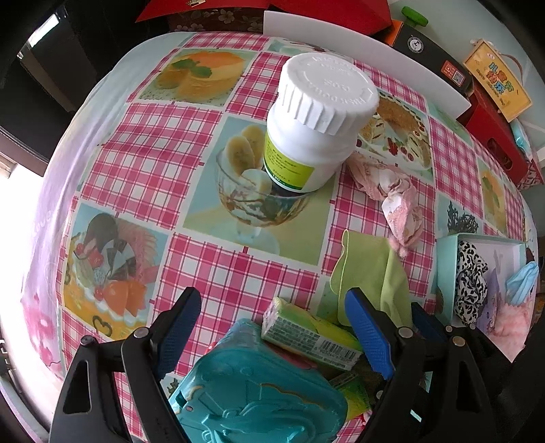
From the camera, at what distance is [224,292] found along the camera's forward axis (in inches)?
6.09

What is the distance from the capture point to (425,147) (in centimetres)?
19.2

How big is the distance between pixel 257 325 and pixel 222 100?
0.212 metres

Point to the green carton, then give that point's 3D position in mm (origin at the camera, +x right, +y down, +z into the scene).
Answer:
(307, 334), at (20, 57, 109)

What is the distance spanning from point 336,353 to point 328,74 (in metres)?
0.152

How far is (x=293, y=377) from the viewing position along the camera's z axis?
7.5 centimetres

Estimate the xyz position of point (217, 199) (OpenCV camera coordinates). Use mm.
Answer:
(-44, -29, 166)

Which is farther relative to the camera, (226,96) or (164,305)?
(226,96)

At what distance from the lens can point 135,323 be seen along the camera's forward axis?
14.2 centimetres

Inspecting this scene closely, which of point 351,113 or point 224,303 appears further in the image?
point 224,303

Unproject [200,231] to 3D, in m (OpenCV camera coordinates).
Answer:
(-0.056, -0.002, 0.160)

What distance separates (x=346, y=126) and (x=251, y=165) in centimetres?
10.5

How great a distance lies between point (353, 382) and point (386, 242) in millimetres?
121

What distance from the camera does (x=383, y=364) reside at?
0.207 ft

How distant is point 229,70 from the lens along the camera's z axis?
7.37 inches

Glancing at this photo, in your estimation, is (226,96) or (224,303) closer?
(224,303)

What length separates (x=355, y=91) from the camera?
0.250ft

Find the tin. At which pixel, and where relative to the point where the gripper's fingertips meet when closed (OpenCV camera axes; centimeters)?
[255,392], offset (-0.6, 2.9, -6.3)

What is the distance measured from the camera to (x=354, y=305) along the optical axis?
0.329 feet
